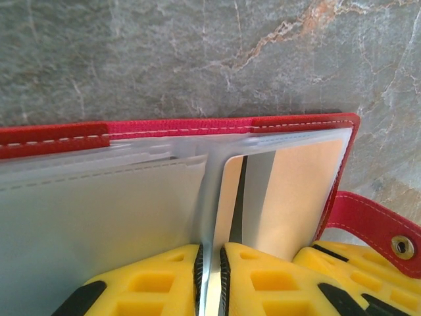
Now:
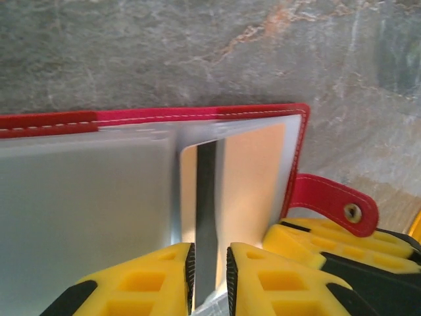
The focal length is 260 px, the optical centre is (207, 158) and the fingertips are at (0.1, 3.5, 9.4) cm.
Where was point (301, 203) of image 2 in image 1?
[338, 223]
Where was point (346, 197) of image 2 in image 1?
[395, 227]
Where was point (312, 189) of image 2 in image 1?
[353, 210]
